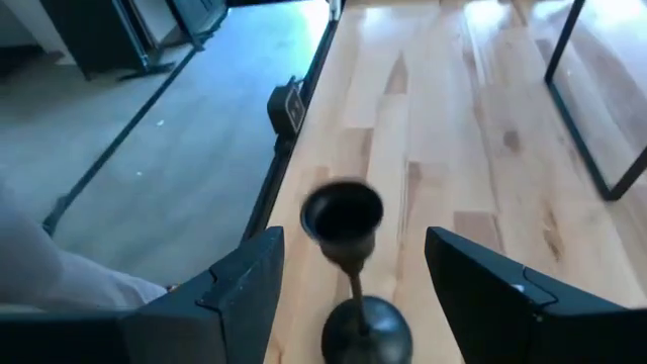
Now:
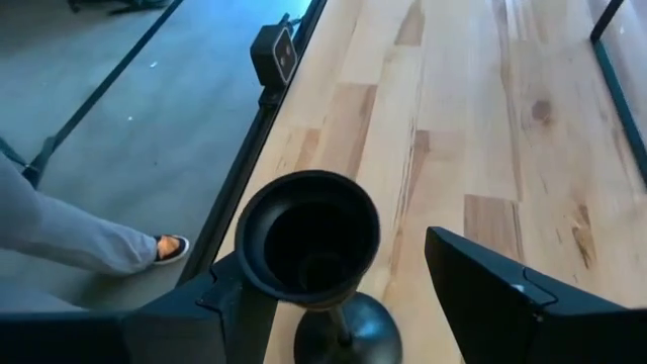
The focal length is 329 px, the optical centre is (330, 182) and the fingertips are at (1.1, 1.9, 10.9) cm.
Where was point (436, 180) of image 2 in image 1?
[429, 202]
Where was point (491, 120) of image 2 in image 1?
[470, 151]
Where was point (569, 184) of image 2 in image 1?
[538, 196]
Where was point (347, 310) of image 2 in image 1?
[365, 306]
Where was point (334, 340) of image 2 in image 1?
[355, 333]
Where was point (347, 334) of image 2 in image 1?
[365, 325]
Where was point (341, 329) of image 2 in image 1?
[362, 317]
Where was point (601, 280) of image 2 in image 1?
[570, 270]
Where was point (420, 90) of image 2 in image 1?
[409, 130]
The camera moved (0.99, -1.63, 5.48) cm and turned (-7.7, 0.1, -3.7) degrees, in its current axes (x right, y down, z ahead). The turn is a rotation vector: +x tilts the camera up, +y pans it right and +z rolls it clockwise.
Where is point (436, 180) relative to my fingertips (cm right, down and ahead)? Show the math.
Match in image 1: (429, 202)
Lens distortion: small
With the camera's turn undone = (429, 202) rotated by (7.7, -0.1, 3.7) degrees = (428, 164)
Parallax in y = 164 - 180 = -16 px
Pixels from centre = 164 - 182 = -18 px
Depth = (focal length * move down - pixels from centre * move ahead) / parallax = (329 * (-1.63) - (-18) * 5.48) / (-16) = (-536.27 - (-98.64)) / (-16) = -437.63 / (-16) = 27.4 cm
Right of the camera = (x - centre x) * depth / focal length = (436 - 330) * 27.4 / 329 = 8.8 cm
Down from the camera = (y - centre y) * depth / focal length = (180 - 182) * 27.4 / 329 = -0.2 cm
Offset = (right, down, depth) - fingertips = (8.8, -0.2, 27.4) - (1.1, 1.9, 10.9) = (7.7, -2.1, 16.5) cm
If I closed now, would that point be between the fingertips? no
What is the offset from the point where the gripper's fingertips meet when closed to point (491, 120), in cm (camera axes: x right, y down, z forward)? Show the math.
Match in image 1: (470, 151)
Lens distortion: small
With the camera's turn undone = (470, 151) rotated by (7.7, -0.1, 3.7) degrees = (475, 115)
Parallax in x = 475 - 491 = -16 px
Pixels from centre = 475 - 330 = 145 px
Depth = (focal length * move right - pixels from centre * move ahead) / parallax = (329 * 0.99 - 145 * 5.48) / (-16) = (325.71 - 794.6) / (-16) = -468.89 / (-16) = 29.3 cm
Right of the camera ≈ 14.5 cm
Down from the camera ≈ -5.5 cm
Offset = (right, down, depth) - fingertips = (14.5, -5.5, 29.3) - (1.1, 1.9, 10.9) = (13.4, -7.4, 18.4) cm
If I closed now, would that point be between the fingertips? no
